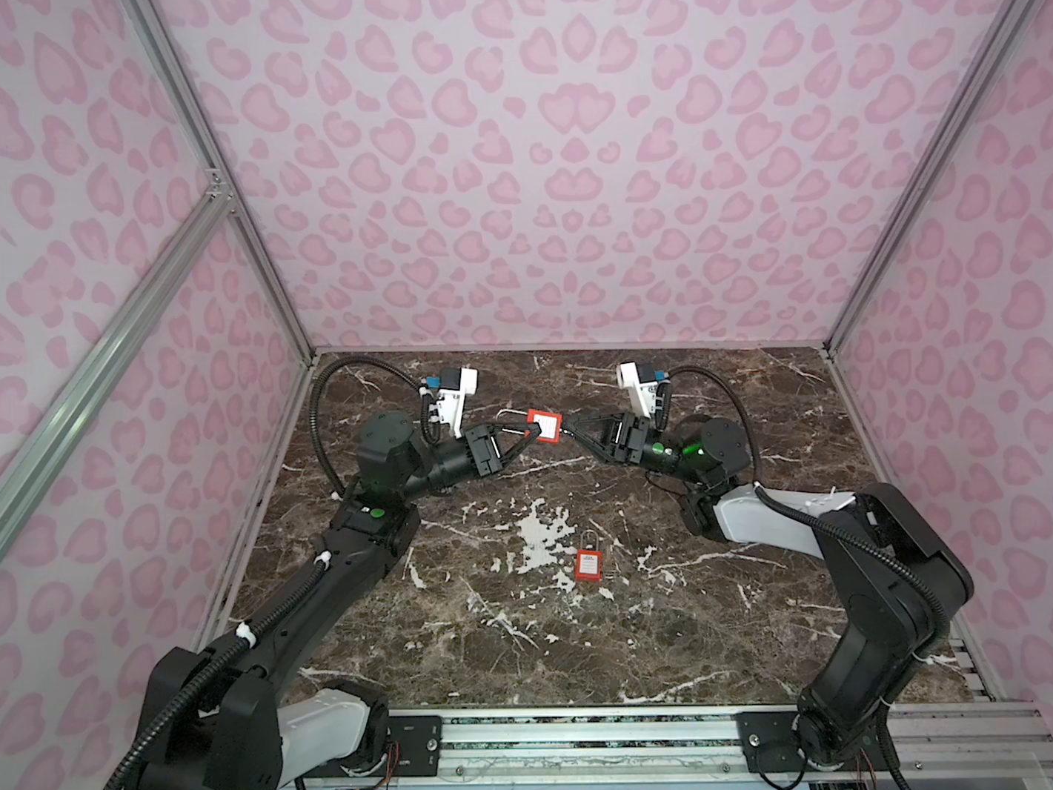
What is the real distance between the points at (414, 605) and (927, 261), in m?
1.06
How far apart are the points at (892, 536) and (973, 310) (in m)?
0.56
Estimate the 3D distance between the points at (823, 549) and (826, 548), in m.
0.006
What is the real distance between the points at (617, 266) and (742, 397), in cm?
37.2
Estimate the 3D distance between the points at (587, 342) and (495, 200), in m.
0.40
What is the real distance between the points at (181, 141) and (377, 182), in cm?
29.4
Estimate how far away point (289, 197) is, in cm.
98.9
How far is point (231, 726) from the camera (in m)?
0.40
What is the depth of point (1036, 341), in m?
0.78
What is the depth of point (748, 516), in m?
0.65
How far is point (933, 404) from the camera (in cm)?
98.3
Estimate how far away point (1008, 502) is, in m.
0.83
